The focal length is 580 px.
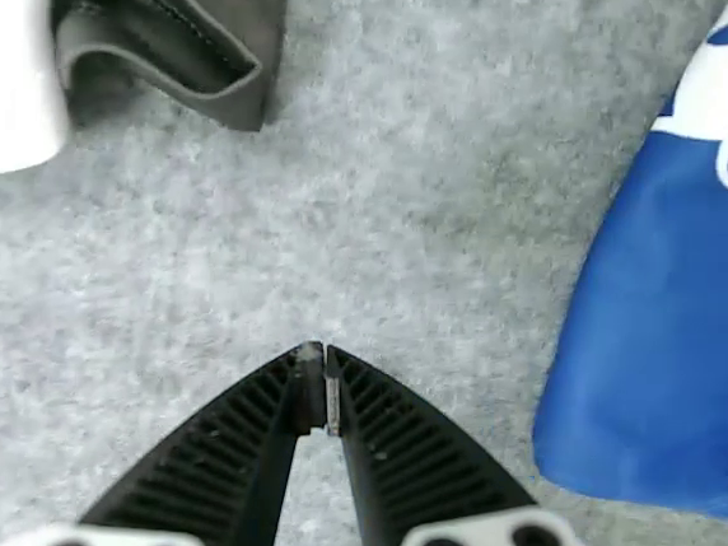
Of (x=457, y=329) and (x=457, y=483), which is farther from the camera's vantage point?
(x=457, y=329)

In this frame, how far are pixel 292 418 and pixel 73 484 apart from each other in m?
0.128

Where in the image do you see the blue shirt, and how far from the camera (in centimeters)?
[667, 322], 16.5 centimeters

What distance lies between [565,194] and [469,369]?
2.41 inches

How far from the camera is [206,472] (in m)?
0.091

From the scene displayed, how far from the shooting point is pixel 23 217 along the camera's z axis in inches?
6.54

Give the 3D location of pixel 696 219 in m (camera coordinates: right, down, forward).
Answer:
(0.086, -0.014, 0.153)

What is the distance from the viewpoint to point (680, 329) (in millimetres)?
166

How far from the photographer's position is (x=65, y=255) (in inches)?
6.70

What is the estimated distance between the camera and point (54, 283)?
6.82 inches

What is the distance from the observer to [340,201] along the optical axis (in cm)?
16.6

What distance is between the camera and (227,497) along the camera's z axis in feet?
0.282

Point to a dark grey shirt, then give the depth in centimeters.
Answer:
(169, 29), 14.0 centimeters

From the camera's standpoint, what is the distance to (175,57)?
0.466 feet

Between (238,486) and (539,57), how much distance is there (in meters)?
0.128

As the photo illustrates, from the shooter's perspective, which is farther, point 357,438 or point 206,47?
point 206,47

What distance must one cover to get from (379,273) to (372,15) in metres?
0.071

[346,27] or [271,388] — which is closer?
[271,388]

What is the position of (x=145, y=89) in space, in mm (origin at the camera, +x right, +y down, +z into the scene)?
(-59, -49, 155)
